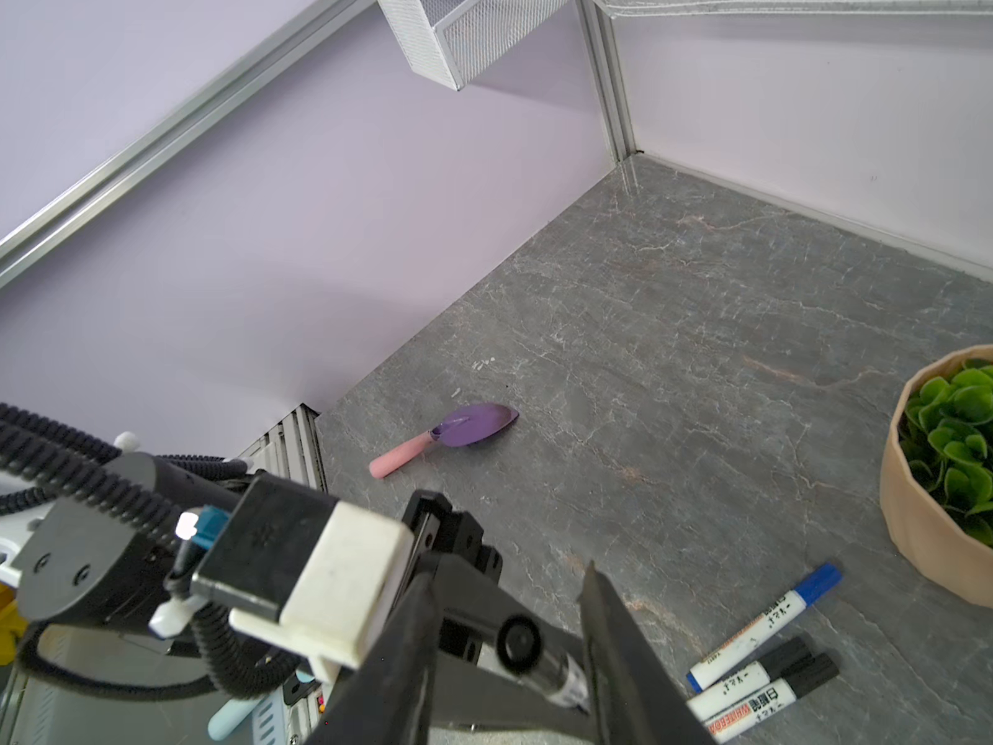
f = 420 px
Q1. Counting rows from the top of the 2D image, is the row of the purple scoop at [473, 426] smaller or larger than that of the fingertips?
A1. smaller

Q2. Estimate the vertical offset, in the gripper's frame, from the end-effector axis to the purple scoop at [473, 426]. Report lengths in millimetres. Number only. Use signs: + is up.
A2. -219

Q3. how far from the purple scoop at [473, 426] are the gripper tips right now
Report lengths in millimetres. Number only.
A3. 433

